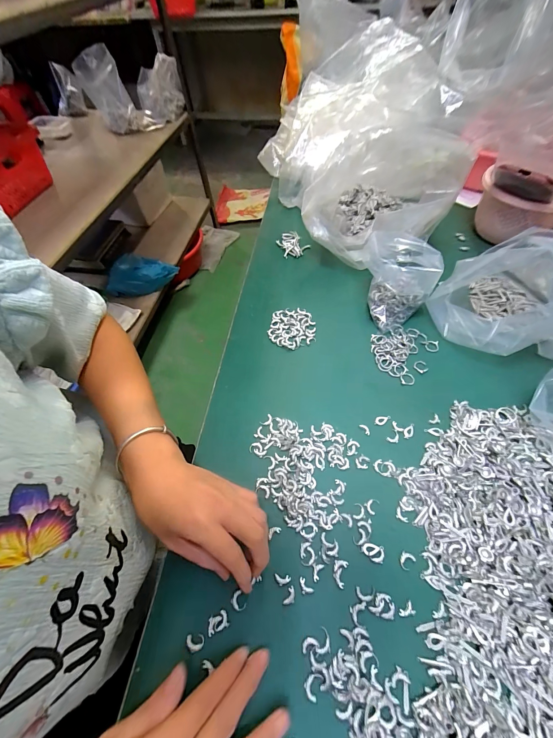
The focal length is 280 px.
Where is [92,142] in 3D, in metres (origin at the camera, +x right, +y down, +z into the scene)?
(-0.772, -0.949, 1.189)

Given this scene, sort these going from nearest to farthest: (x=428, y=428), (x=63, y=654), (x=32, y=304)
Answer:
1. (x=63, y=654)
2. (x=32, y=304)
3. (x=428, y=428)

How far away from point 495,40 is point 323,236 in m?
0.550

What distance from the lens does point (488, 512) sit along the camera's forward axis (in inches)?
10.24

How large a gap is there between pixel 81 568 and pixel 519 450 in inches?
15.37

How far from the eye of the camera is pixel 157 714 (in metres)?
0.181

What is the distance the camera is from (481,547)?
248 millimetres

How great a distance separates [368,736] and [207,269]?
161.9 centimetres

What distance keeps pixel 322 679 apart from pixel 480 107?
84.4 cm

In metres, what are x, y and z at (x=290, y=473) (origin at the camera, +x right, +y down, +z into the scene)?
(0.015, 0.110, 0.299)

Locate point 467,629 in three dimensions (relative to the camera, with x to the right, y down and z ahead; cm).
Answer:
(15.4, 21.0, 22.9)

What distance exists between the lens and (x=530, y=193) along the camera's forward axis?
0.406 m

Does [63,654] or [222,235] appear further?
[222,235]

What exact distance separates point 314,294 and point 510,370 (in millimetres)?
281

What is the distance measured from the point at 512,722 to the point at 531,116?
2.613 feet

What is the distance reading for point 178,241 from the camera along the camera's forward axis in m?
1.405

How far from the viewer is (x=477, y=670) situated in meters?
0.215

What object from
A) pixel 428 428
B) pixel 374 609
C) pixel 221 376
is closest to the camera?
pixel 374 609

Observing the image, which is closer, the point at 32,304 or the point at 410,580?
the point at 32,304

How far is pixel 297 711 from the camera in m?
0.208

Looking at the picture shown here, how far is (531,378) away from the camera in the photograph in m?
0.356

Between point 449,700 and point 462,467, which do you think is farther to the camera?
point 462,467

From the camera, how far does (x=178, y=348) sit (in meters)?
1.315
